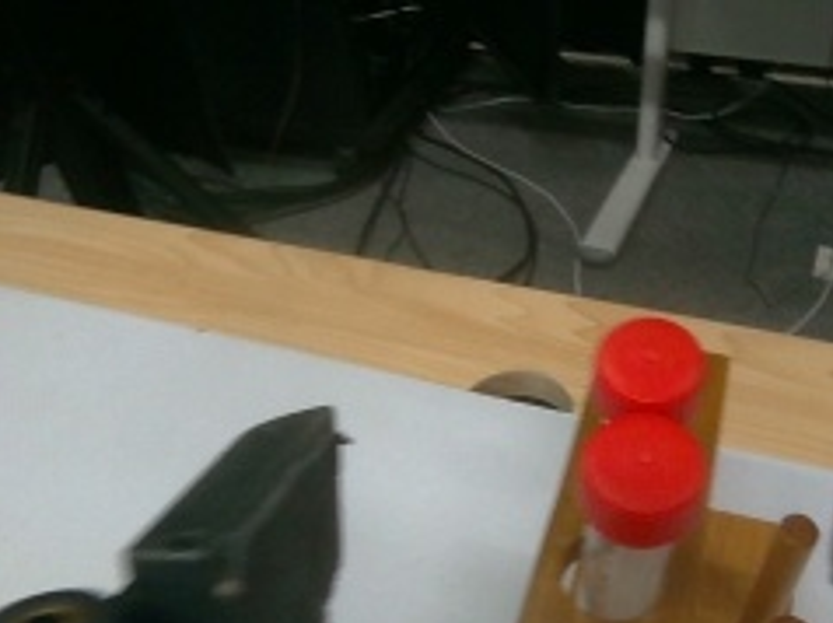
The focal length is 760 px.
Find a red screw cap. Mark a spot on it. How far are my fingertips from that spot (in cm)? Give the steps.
Where the fingertips would meet: pixel (572, 477), depth: about 11.2 cm
Red screw cap: pixel (645, 467), depth: about 12.3 cm
Ahead = object depth - fingertip depth = 12.3 - 11.2 = 1.1 cm
Right of the fingertips: about 1.3 cm
Down from the fingertips: about -0.1 cm
Distance = sqrt(ahead^2 + right^2 + down^2) = sqrt(1.1^2 + 1.3^2 + (-0.1)^2) = 1.7 cm
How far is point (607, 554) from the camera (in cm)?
13.2
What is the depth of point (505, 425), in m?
0.31
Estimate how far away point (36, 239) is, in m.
0.45
